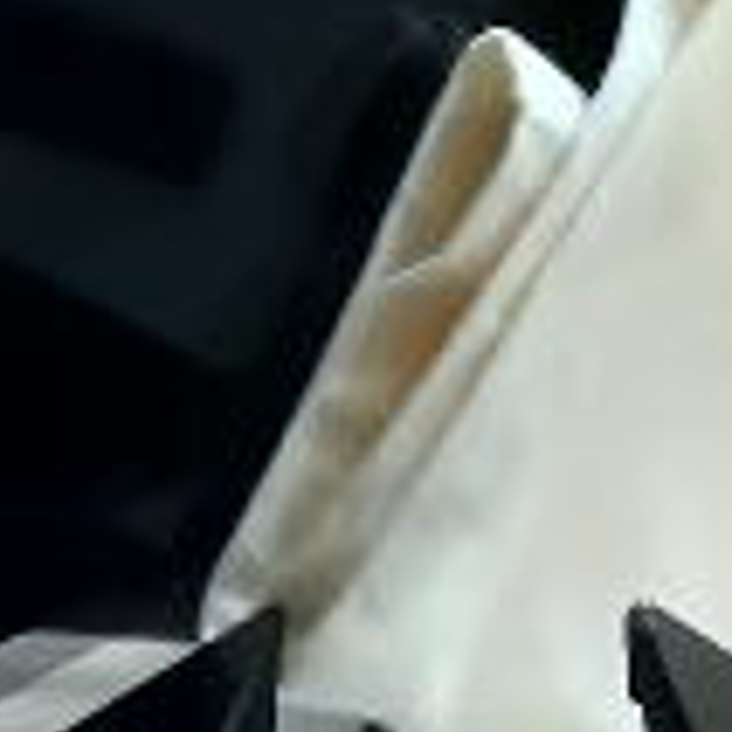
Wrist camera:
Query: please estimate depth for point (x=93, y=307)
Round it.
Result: Approximately 16cm.
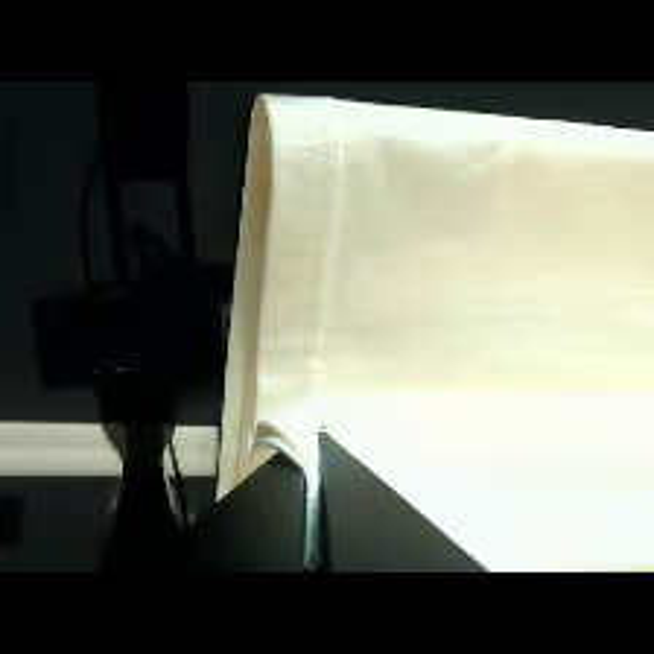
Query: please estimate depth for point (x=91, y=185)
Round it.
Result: Approximately 19cm.
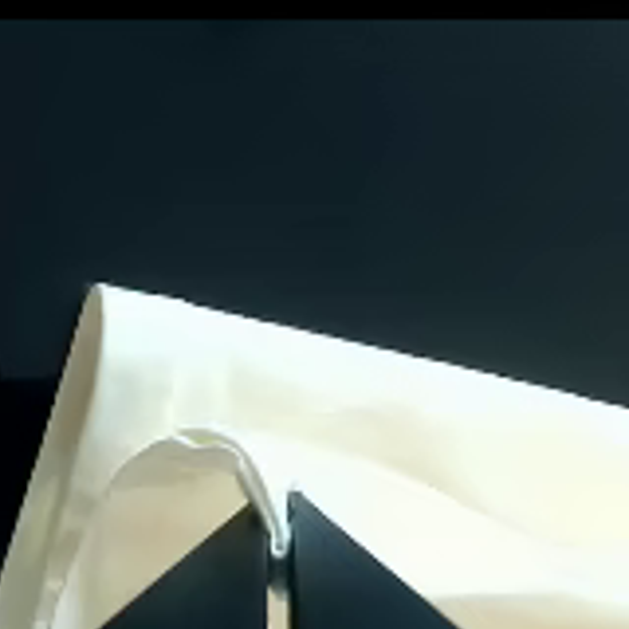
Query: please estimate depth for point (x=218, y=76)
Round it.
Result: Approximately 23cm.
